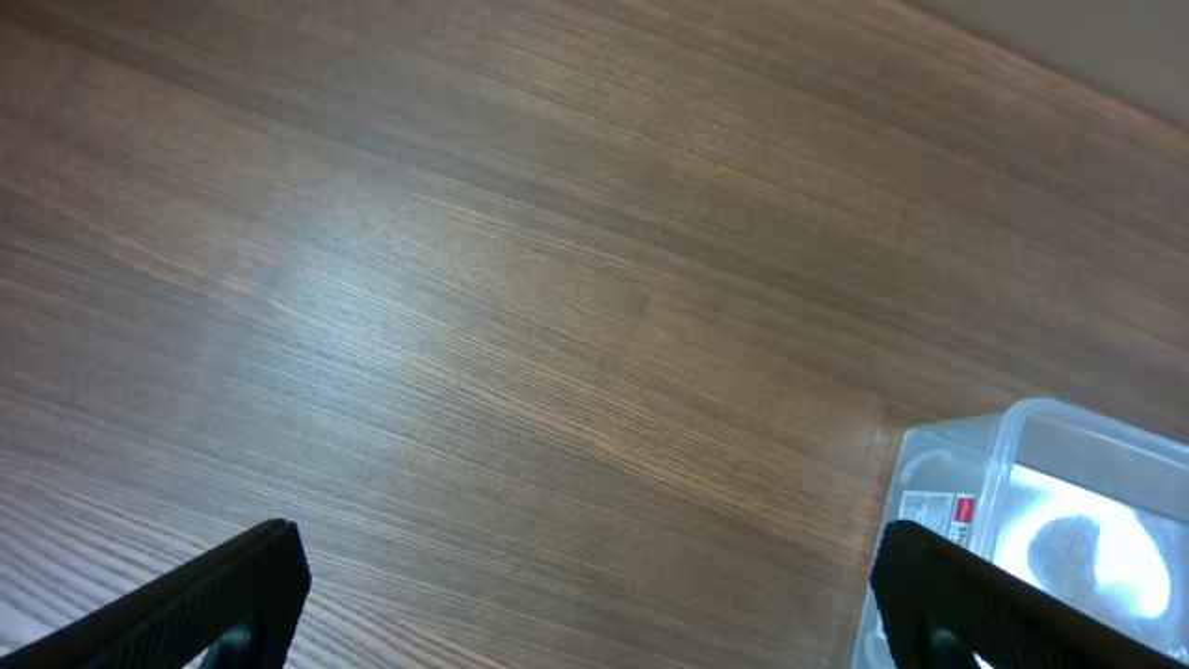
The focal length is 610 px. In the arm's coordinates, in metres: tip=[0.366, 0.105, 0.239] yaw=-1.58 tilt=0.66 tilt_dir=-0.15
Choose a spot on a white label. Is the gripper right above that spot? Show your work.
White label: at (937, 508)
Going straight down, the gripper lands at: (544, 480)
Offset right in the picture ≈ 0.203 m
Offset up in the picture ≈ -0.011 m
Picture right, in the arm's axes = (cos(yaw), sin(yaw)) = (cos(-1.58), sin(-1.58)) = (-0.009, -1.000)
Picture up, in the arm's axes = (-sin(yaw), cos(yaw)) = (1.000, -0.009)
Move = offset right × picture right + offset up × picture up = 0.203 × (-0.009, -1.000) + (-0.011) × (1.000, -0.009) = (-0.013, -0.203) m
New position = tip + move = (0.366, 0.105) + (-0.013, -0.203) = (0.353, -0.098) m
Length of the move = √((-0.013)² + (-0.203)²) = 0.203 m
Lined up (within 0.02 m)? 0.203 ≥ 0.02, so no
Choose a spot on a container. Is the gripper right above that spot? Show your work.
Container: at (1041, 487)
Going straight down, the gripper lands at: (544, 480)
Offset right in the picture ≈ 0.309 m
Offset up in the picture ≈ -0.004 m
Picture right, in the arm's axes = (cos(yaw), sin(yaw)) = (cos(-1.58), sin(-1.58)) = (-0.009, -1.000)
Picture up, in the arm's axes = (-sin(yaw), cos(yaw)) = (1.000, -0.009)
Move = offset right × picture right + offset up × picture up = 0.309 × (-0.009, -1.000) + (-0.004) × (1.000, -0.009) = (-0.007, -0.309) m
New position = tip + move = (0.366, 0.105) + (-0.007, -0.309) = (0.359, -0.204) m
Length of the move = √((-0.007)² + (-0.309)²) = 0.309 m
Lined up (within 0.02 m)? 0.309 ≥ 0.02, so no
